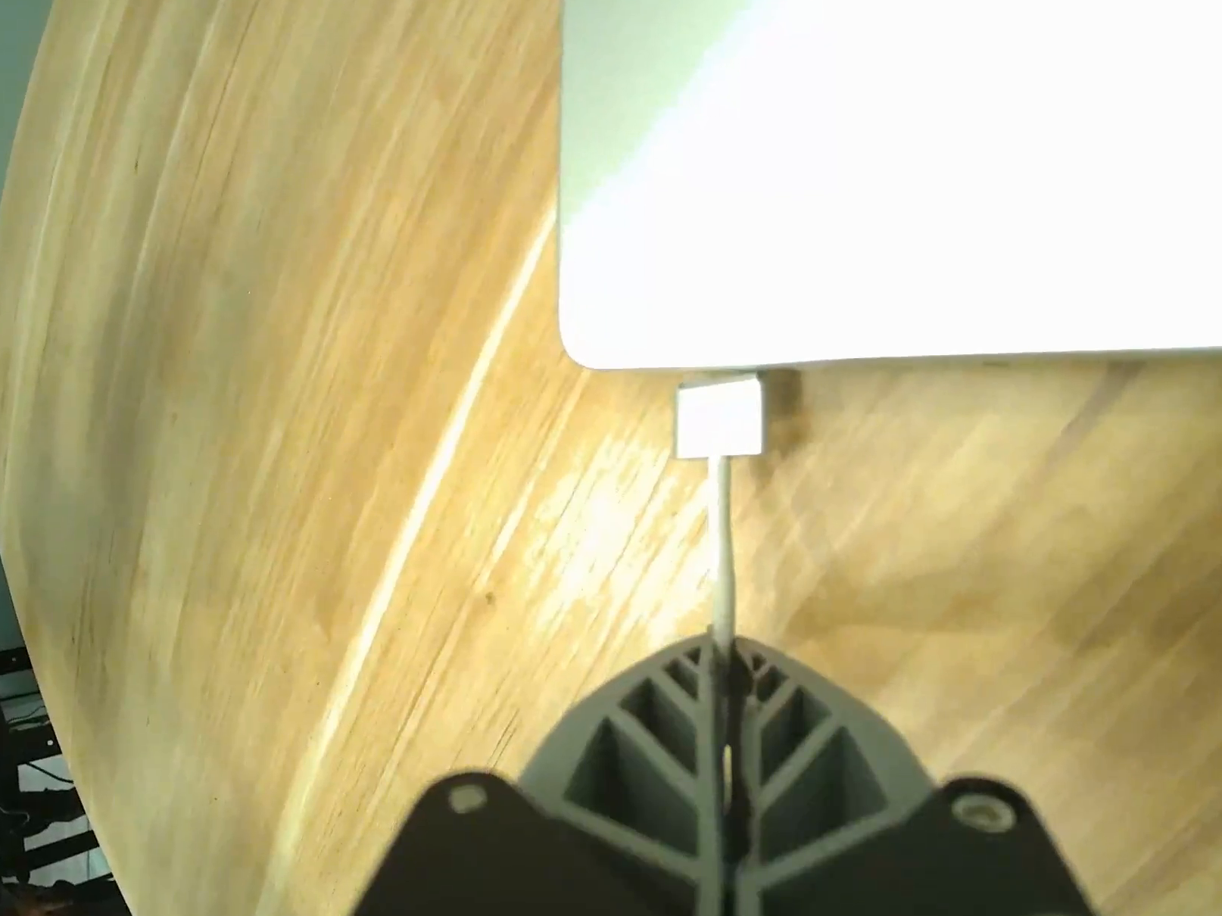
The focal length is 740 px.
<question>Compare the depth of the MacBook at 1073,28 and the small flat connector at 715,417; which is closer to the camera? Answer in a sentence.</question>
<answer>Of the MacBook at 1073,28 and the small flat connector at 715,417, the shallower in depth is the MacBook.</answer>
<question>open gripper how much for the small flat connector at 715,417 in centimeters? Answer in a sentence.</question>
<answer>The span of the small flat connector at 715,417 from edge to edge is 1.5 centimetres.</answer>
